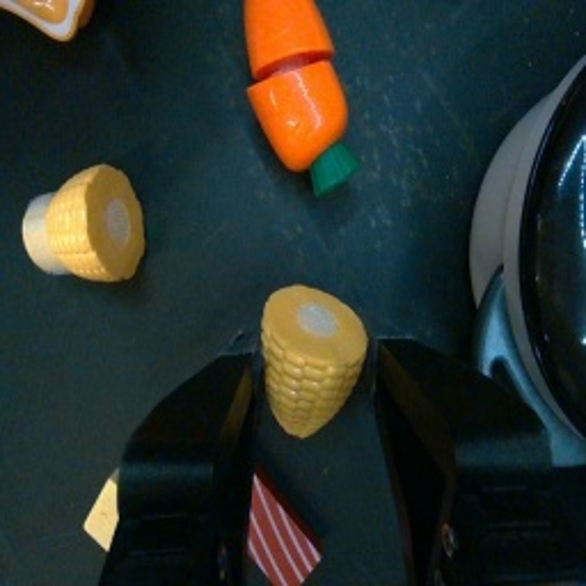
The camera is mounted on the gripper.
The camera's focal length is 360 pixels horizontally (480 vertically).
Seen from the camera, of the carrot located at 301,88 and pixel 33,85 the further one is pixel 33,85.
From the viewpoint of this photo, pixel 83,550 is 18.6 centimetres away.
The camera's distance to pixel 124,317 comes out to 18.0 centimetres.
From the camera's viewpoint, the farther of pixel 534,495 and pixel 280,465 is pixel 280,465.
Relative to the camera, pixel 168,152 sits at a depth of 17.6 centimetres.
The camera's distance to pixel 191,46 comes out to 17.4 centimetres.
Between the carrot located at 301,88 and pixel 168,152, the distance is 7.3 centimetres.
